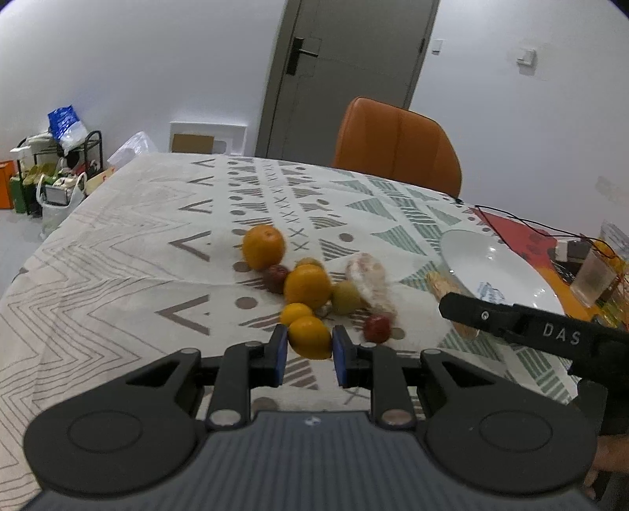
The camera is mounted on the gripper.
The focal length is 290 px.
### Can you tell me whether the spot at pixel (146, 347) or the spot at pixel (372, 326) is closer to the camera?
The spot at pixel (146, 347)

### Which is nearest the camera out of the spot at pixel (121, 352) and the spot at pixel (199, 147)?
The spot at pixel (121, 352)

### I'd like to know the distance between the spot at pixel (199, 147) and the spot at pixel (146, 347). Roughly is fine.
Around 62 in

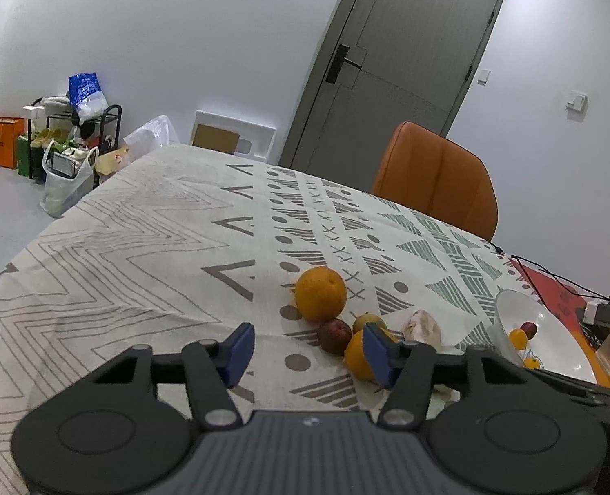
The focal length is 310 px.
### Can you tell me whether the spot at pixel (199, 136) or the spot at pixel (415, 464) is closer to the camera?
The spot at pixel (415, 464)

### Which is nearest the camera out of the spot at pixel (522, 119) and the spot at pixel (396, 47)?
The spot at pixel (522, 119)

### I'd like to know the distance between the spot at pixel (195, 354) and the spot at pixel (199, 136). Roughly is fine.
Around 64 in

